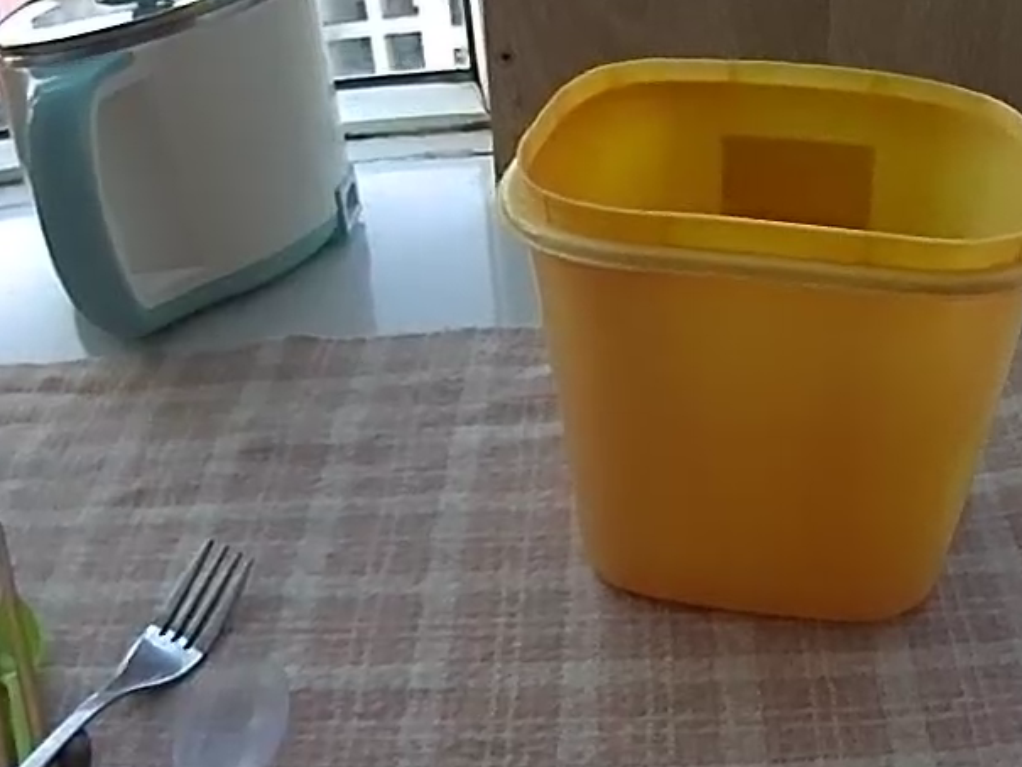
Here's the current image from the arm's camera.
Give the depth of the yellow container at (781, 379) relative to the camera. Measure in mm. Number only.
251

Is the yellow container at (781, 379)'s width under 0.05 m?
no

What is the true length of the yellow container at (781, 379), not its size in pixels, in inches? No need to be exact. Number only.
7

